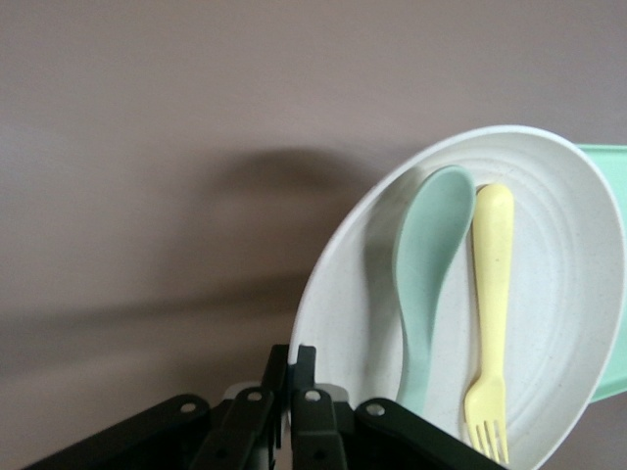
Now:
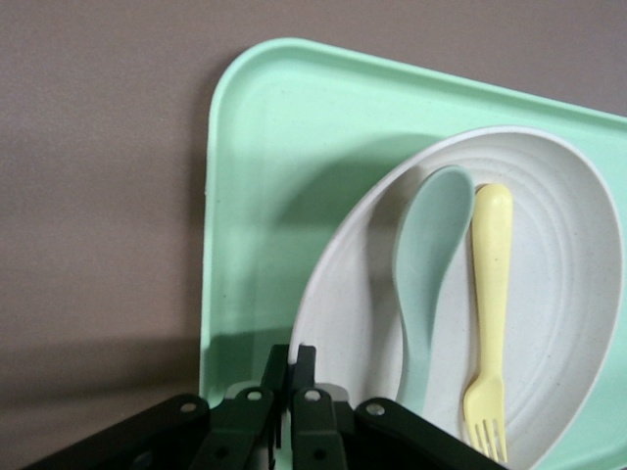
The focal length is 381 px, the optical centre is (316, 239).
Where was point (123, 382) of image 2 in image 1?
hidden
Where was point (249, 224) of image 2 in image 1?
hidden
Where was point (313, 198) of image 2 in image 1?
hidden
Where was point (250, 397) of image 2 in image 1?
on the gripper
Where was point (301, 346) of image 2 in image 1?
on the gripper
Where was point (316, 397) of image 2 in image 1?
on the gripper
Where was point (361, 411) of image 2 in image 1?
on the gripper
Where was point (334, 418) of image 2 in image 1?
on the gripper
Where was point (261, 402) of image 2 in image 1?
on the gripper
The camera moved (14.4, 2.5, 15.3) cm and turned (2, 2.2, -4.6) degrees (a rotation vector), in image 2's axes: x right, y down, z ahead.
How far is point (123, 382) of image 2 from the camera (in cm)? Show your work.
In image 1: hidden, so can't triangulate
Depth ≈ 15.0 cm
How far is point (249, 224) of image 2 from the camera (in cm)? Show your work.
In image 1: hidden, so can't triangulate
Depth ≈ 15.5 cm
